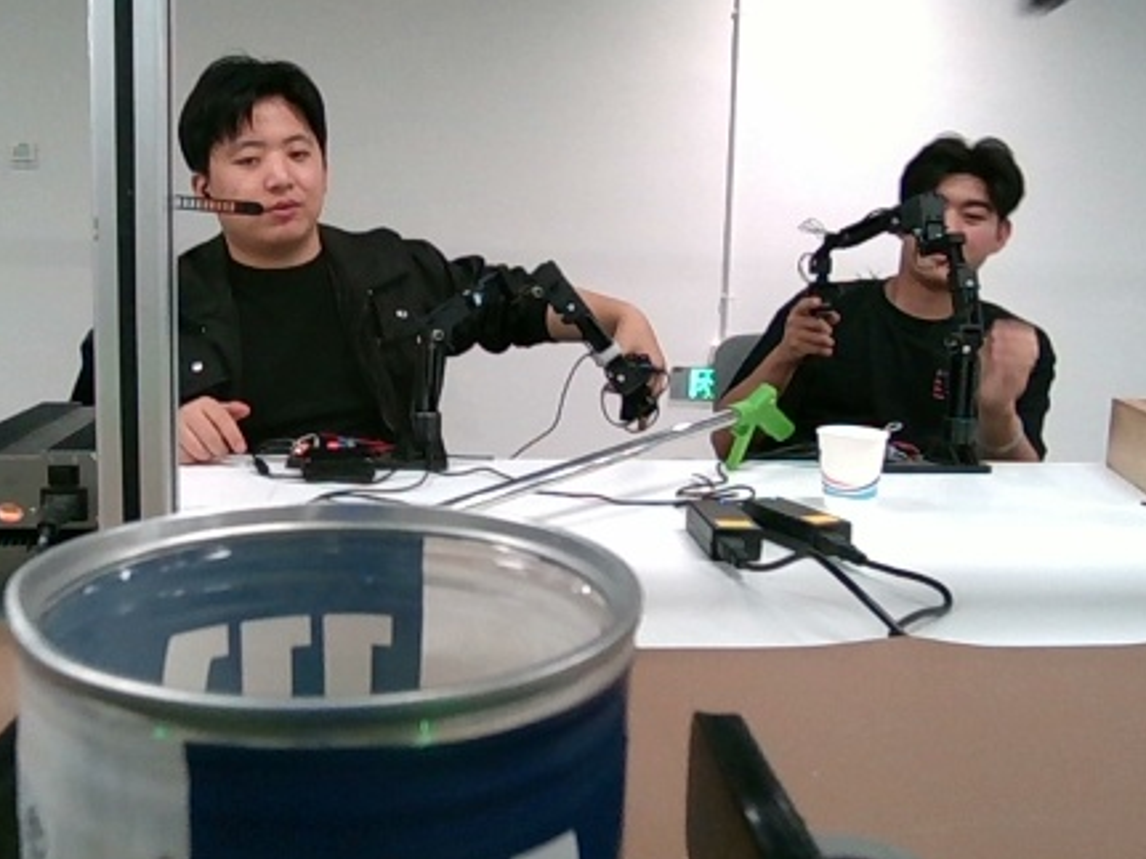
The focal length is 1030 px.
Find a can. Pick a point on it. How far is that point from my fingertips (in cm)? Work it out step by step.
Where the fingertips would meet: pixel (387, 778), depth ≈ 16.4 cm
Can: pixel (328, 777), depth ≈ 9.2 cm
Forward = object depth - fingertip depth = 9.2 - 16.4 = -7.2 cm
Right of the fingertips ≈ -0.1 cm
Down from the fingertips ≈ -2.7 cm
Straight-line distance = sqrt(forward^2 + right^2 + down^2) = sqrt((-7.2)^2 + (-0.1)^2 + (-2.7)^2) = 7.7 cm
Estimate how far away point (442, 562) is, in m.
0.153
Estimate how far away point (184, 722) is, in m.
0.092
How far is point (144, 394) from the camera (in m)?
0.581
